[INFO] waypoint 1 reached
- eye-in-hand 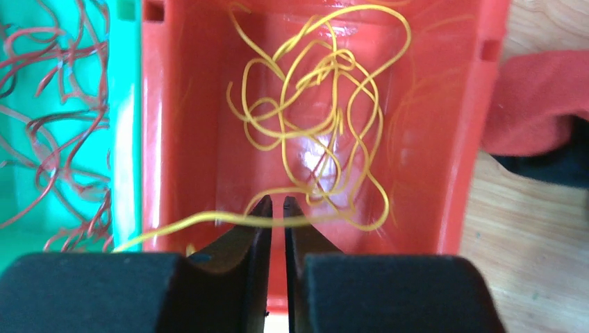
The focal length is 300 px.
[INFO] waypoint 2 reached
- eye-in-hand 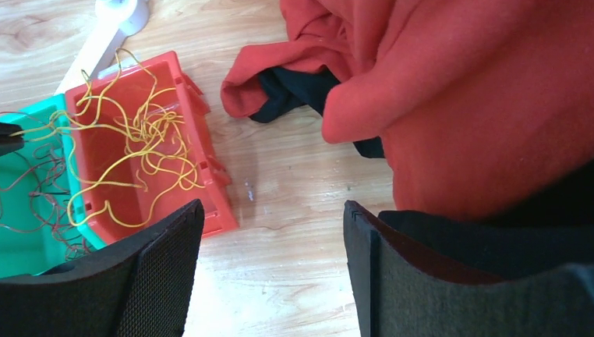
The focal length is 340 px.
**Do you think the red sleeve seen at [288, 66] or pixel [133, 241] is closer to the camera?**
Pixel [133, 241], by the look of it.

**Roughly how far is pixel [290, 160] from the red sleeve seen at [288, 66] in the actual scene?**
~10.4 centimetres

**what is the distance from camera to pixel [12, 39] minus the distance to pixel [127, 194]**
Pixel [12, 39] sits 8.6 centimetres further back.

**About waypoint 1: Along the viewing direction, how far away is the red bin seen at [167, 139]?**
Looks like 10.5 centimetres.

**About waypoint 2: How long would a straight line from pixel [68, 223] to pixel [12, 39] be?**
About 27.9 centimetres, straight-line.

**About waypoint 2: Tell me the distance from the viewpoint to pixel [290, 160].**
It's about 36.7 centimetres away.

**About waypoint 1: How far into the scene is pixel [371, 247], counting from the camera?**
It's 17.8 centimetres away.

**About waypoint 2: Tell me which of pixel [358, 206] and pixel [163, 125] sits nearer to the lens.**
The closer one is pixel [358, 206].

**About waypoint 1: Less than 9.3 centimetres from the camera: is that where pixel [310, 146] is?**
no

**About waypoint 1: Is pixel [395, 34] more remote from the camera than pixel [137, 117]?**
yes

